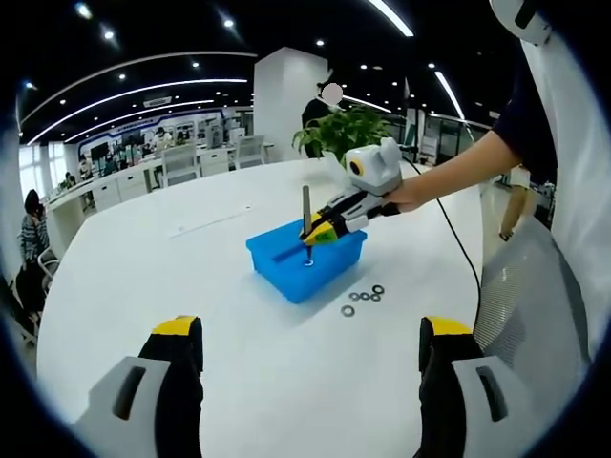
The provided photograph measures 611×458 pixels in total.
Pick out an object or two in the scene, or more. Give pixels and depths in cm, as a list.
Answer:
- blue container [286,263]: 33.4 cm
- white desk [143,286]: 25.1 cm

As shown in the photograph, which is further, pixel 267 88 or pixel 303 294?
pixel 267 88

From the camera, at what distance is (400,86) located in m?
3.572

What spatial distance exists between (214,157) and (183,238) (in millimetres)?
2407

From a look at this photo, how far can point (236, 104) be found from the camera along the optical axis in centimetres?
465.7

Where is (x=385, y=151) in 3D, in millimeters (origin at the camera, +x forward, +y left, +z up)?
(248, -103, 108)

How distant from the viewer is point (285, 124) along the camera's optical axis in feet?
9.803

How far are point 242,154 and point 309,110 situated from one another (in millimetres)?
1495

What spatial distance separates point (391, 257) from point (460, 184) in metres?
0.185

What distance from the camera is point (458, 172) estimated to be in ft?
0.793

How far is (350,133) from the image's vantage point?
25.62 inches

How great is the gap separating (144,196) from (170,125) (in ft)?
16.905

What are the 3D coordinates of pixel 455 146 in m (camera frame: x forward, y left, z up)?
(4.181, -4.081, 2.328)

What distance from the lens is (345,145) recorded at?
2.302 feet

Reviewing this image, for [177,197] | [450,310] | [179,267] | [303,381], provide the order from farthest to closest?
[177,197]
[179,267]
[450,310]
[303,381]

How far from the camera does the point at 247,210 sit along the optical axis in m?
0.544

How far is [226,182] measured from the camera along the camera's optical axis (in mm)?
828

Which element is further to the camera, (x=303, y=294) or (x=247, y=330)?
(x=303, y=294)
